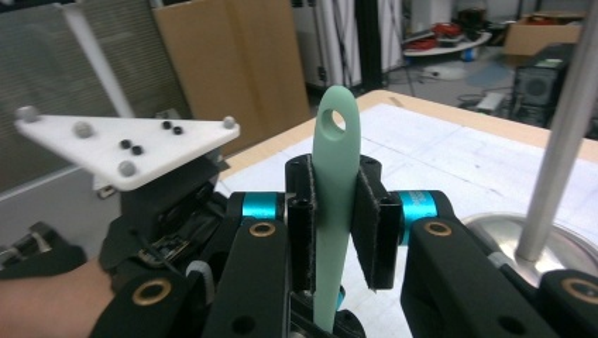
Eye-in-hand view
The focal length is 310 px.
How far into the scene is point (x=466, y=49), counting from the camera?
Roughly 266.8cm from the viewpoint.

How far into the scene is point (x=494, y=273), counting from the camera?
Roughly 5.4cm from the viewpoint.

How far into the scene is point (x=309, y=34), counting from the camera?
Roughly 219.0cm from the viewpoint.

